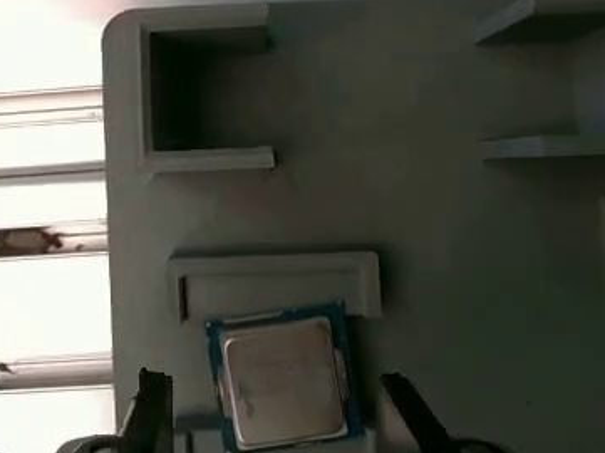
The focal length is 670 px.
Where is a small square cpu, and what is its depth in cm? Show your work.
Location: (282, 366)
Endpoints: (216, 389), (349, 368)
Apparent size = sqrt((349 - 216)**2 + (389 - 368)**2) = 135 px
True size ~ 3.5 cm
Depth = focal length * true size / apparent size = 670 * 3.5 / 135 = 17.4 cm
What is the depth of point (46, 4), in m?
0.20
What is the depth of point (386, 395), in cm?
12.9
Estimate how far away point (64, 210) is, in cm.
19.8
